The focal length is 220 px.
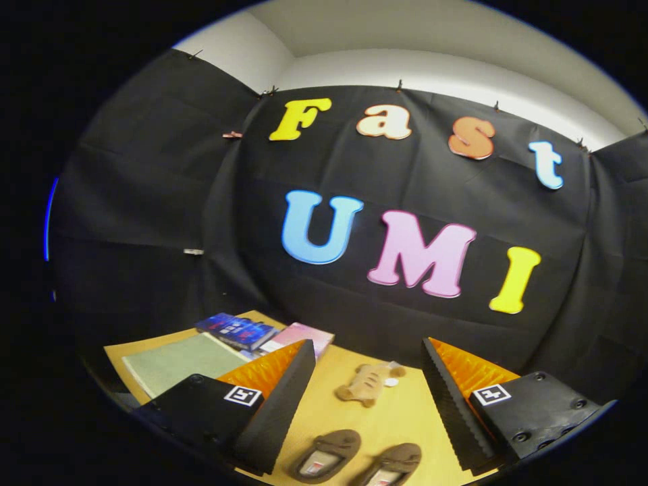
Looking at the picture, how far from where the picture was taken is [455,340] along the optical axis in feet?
2.060

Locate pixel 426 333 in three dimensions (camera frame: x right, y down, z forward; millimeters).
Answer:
(356, 382, 677)

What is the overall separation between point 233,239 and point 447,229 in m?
1.014

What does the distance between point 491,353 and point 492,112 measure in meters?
1.185

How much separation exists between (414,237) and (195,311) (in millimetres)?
1173

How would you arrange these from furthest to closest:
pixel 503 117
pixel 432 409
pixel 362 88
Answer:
pixel 362 88 > pixel 503 117 > pixel 432 409

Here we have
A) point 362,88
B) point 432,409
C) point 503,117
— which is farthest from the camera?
point 362,88

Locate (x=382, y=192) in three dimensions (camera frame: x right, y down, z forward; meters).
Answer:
(0.211, -0.221, 0.786)

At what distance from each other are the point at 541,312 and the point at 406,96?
1.226 m

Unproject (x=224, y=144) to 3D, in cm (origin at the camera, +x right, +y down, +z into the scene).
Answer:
(-62.7, -65.8, 110.0)

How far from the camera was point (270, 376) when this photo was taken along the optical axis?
3.55 inches

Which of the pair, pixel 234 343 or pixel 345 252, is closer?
pixel 234 343

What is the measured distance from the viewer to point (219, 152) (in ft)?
3.573

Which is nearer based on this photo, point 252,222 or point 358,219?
point 358,219

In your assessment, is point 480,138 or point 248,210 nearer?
point 480,138

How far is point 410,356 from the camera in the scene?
69.1 cm

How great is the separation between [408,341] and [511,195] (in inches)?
29.52

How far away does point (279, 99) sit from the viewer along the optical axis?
110.5 cm

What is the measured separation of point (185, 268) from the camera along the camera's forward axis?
101.8cm

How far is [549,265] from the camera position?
48.8 cm

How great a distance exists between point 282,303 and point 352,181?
2.218ft

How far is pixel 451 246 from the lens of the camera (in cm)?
66.2

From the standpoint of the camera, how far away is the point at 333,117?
91.3 centimetres
